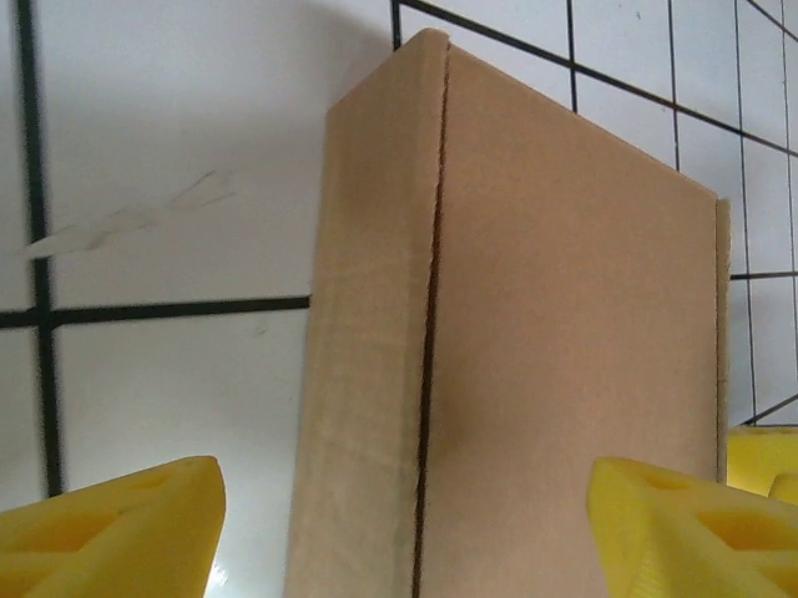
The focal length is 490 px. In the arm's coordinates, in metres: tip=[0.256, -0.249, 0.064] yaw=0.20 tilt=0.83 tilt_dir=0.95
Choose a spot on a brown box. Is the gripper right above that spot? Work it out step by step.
Brown box: pixel (519, 302)
Spot straight below the gripper: (374, 470)
Error right in the picture ≈ 0.038 m
Error up in the picture ≈ 0.036 m
Picture right, in the arm's axes = (cos(yaw), sin(yaw)) = (cos(0.20), sin(0.20)) = (0.980, 0.199)
Picture up, in the arm's axes = (-sin(yaw), cos(yaw)) = (-0.199, 0.980)
Move = error right × picture right + error up × picture up = 0.038 × (0.980, 0.199) + 0.036 × (-0.199, 0.980) = (0.030, 0.043) m
New position = tip + move = (0.256, -0.249) + (0.030, 0.043) = (0.286, -0.206) m
Length of the move = √(0.030² + 0.043²) = 0.052 m
Lined up (within 0.02 m)? 0.052 ≥ 0.02, so no
